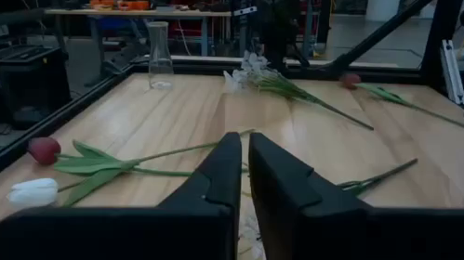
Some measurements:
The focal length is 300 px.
How far is the white tulip seen at (x=33, y=193) laterally from where the fingertips are? No need to be exact.
left 21 cm

How far must the end effector move forward until its tips are level with the white tulip seen at (x=33, y=193)? No need to be exact.
16 cm

